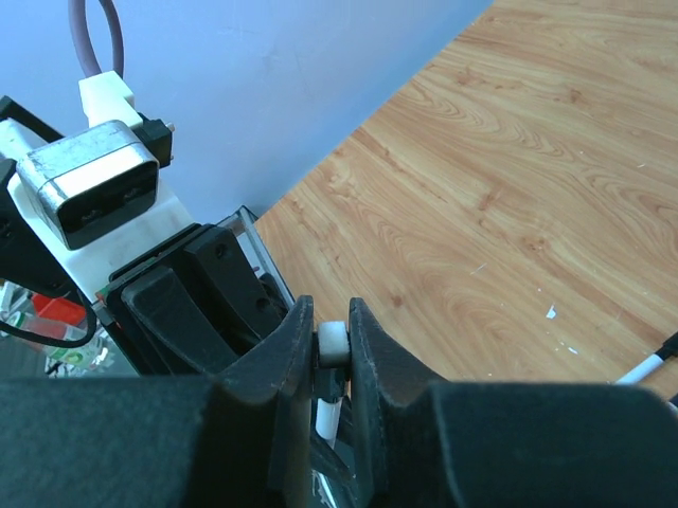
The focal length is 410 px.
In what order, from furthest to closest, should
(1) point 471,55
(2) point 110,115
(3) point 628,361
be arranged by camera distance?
(1) point 471,55 → (3) point 628,361 → (2) point 110,115

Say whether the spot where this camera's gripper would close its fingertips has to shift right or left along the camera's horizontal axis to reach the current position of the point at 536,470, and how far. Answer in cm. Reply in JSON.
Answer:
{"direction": "right", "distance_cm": 2.1}

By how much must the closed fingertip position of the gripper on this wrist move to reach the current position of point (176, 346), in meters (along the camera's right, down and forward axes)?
(-0.060, 0.020, 0.021)

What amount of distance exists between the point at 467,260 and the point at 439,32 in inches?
20.36

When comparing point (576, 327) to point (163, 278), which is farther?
point (576, 327)

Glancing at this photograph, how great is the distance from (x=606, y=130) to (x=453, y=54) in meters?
0.325

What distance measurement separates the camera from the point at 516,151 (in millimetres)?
534

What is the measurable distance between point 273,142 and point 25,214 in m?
0.634

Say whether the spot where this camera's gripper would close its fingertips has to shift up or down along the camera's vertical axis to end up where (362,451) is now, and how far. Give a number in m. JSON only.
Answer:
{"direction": "down", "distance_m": 0.020}

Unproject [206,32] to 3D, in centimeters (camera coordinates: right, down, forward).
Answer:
(-19.7, -33.2, 61.9)

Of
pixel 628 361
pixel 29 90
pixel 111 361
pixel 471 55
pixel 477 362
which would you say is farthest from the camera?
pixel 111 361

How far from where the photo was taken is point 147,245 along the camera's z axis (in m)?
0.188

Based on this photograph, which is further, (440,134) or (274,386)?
(440,134)

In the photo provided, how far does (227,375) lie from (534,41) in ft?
2.352

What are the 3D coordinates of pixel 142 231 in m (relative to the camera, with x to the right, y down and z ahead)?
(-0.088, -0.009, 0.187)

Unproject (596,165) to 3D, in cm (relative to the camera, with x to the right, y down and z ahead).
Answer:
(29.6, -9.8, 46.4)

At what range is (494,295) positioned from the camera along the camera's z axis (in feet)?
1.474

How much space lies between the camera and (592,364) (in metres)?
0.367

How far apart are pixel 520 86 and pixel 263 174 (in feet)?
1.530

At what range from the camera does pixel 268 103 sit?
72.3cm

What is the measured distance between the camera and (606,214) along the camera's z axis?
42.9 centimetres

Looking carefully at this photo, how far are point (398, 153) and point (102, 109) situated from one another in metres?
0.535

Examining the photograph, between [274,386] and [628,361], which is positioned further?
[628,361]

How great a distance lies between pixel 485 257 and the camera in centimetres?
47.9

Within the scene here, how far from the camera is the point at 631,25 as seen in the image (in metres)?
0.538

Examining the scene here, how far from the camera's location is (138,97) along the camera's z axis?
632mm

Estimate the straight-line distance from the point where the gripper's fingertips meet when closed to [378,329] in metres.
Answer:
0.043
